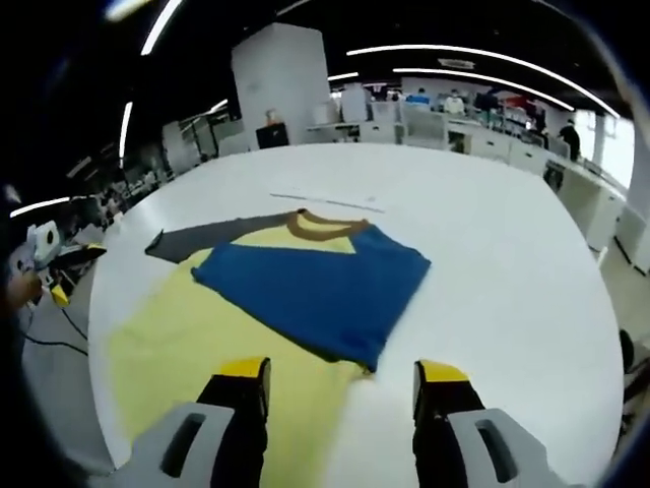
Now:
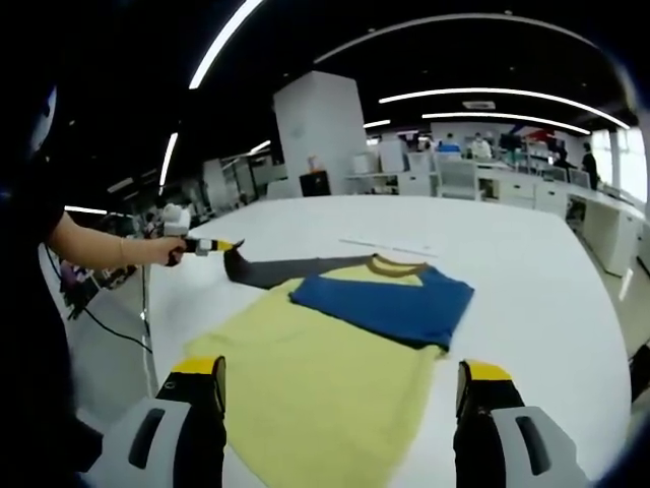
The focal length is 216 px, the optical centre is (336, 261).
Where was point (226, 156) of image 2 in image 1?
[185, 117]
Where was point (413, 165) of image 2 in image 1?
[377, 114]
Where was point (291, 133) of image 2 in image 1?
[249, 87]
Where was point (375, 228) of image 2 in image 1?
[314, 178]
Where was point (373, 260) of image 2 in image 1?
[298, 218]
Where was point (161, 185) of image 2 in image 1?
[121, 157]
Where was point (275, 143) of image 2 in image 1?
[232, 99]
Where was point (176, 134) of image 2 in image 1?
[131, 104]
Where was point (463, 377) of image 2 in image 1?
on the gripper
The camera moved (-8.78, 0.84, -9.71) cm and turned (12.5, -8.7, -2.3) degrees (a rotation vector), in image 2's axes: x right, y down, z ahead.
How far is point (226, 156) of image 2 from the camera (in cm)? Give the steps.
In image 1: (185, 117)
Lens distortion: too large to triangulate
Depth by eye ≈ 418.9 cm
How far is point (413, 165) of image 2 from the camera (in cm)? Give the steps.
In image 1: (377, 114)
Lens distortion: too large to triangulate
Depth by eye ≈ 218.6 cm
